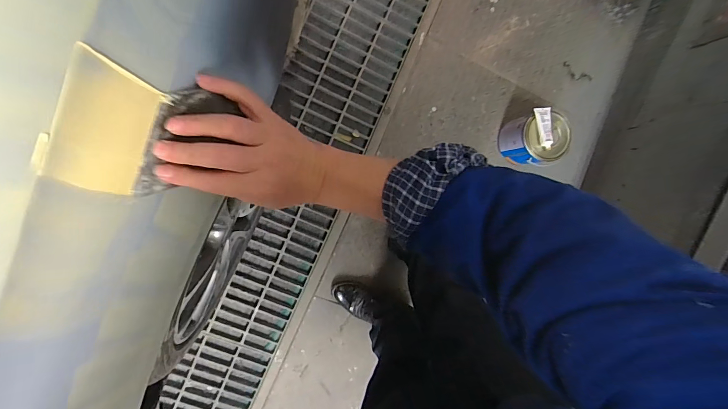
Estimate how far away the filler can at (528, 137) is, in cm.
109.5
